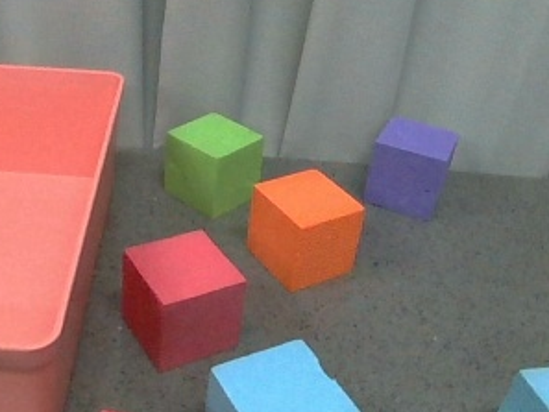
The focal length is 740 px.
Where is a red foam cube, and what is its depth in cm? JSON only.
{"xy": [182, 283], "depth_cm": 45.7}
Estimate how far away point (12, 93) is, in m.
0.621
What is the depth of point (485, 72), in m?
0.660
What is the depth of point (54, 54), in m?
0.679
